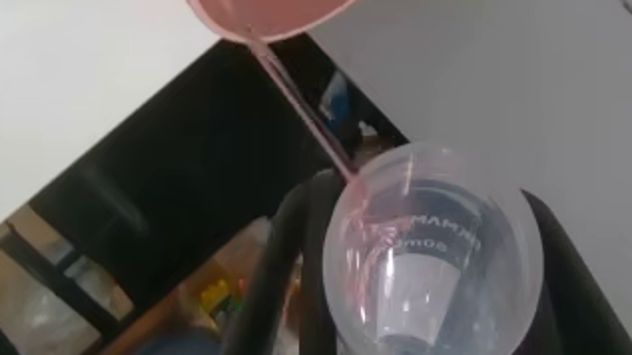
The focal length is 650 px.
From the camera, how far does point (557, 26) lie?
0.428 metres

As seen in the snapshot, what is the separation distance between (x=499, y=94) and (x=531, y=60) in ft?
0.111

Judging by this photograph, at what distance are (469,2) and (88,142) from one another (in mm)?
273

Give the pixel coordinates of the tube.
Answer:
(433, 264)

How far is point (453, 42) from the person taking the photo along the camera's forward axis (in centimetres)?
47.6

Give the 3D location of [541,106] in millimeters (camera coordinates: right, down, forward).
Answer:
(160, -50, 454)

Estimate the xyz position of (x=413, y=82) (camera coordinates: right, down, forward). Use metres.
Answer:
(0.075, -0.071, 0.497)

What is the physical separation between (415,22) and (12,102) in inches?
11.34

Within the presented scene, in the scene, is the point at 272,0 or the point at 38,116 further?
the point at 38,116

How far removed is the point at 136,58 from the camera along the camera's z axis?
1.166ft

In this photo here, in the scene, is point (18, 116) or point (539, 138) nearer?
point (18, 116)

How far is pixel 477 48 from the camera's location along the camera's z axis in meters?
0.468

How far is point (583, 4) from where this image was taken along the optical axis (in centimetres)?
41.2

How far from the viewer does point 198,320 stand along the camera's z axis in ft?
3.020

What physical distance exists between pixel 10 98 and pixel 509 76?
0.318m

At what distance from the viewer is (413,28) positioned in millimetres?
488

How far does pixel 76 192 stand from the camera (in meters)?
0.918
